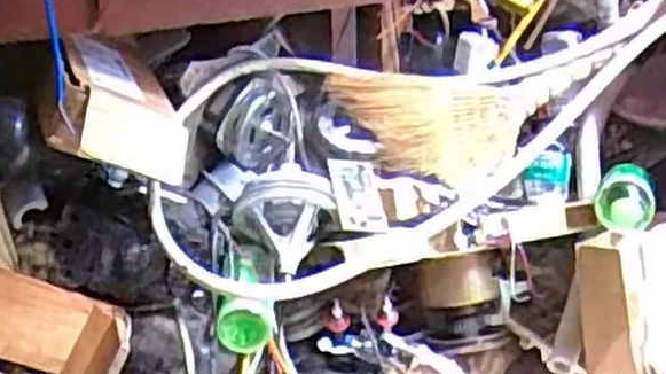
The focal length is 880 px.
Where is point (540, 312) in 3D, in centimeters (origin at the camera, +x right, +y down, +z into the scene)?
(27.8, 16.6, 123.9)

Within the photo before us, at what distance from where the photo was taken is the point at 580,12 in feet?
4.633

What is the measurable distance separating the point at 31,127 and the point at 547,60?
0.713m

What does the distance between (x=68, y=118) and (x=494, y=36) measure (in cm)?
65.4

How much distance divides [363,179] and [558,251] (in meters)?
0.293

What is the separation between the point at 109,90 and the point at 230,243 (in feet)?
0.828

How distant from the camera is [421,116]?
1214mm

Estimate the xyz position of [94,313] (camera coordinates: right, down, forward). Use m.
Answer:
(-0.305, 0.160, 1.127)

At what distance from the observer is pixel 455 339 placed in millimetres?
1199

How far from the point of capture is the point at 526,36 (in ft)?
4.314

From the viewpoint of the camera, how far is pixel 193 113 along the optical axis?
3.850ft

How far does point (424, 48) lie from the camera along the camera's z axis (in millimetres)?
1300

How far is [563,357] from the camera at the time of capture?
44.89 inches

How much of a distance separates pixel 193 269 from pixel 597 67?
2.032 feet

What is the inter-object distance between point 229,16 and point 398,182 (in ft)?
1.057

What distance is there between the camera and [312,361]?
1.209m

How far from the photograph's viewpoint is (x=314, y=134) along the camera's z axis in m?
1.260

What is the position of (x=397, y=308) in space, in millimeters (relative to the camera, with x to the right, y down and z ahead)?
(83, 157, 1198)
